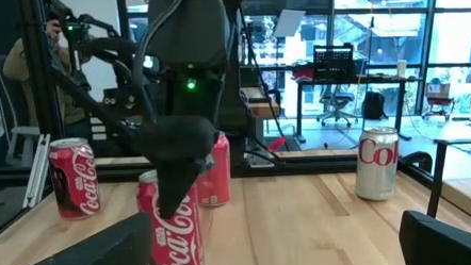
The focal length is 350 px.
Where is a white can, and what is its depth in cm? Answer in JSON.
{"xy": [377, 146], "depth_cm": 59.3}
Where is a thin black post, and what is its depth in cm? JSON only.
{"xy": [42, 81], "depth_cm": 78.6}
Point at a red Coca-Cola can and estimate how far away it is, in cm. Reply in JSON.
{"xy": [177, 254], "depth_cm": 38.6}
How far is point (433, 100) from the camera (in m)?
4.472
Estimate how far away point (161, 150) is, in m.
0.288
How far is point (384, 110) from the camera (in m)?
4.306
